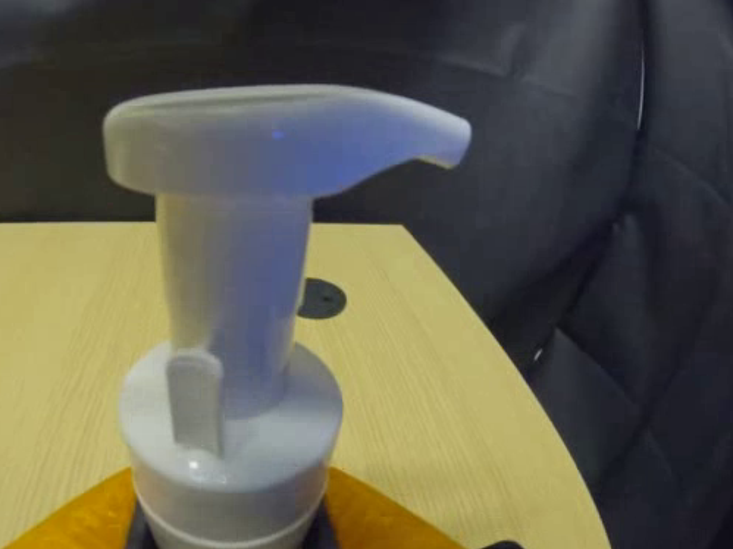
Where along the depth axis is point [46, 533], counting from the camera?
3.1 inches.
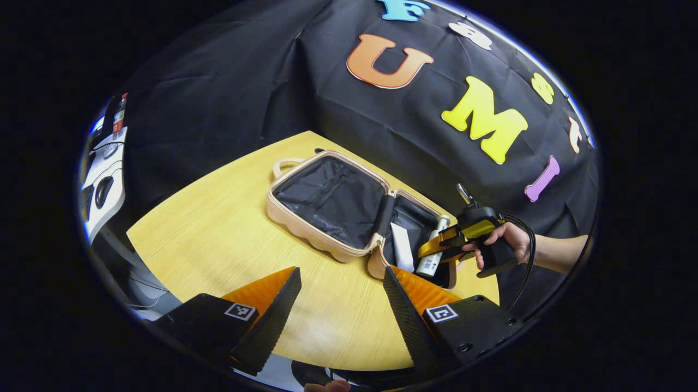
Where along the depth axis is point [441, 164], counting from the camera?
24.0 inches.
